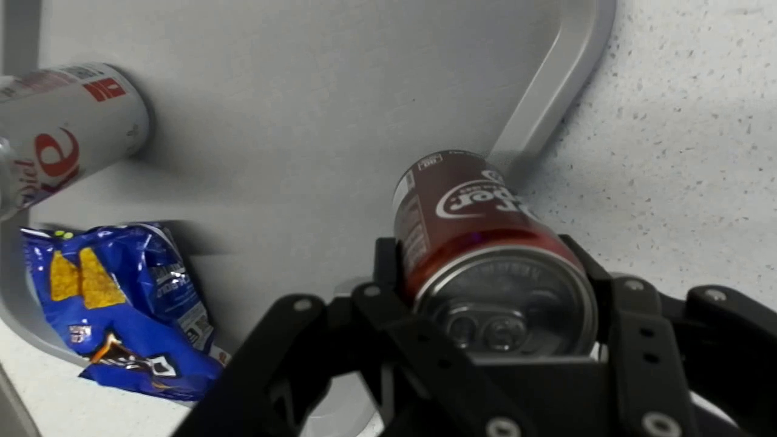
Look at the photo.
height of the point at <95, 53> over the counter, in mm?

roughly 0 millimetres

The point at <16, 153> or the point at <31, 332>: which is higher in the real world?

the point at <16, 153>

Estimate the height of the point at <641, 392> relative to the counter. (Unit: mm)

roughly 199 millimetres

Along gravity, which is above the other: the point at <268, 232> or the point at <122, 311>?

the point at <122, 311>

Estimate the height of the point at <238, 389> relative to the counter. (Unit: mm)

roughly 198 millimetres

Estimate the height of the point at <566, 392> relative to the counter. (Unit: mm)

roughly 193 millimetres

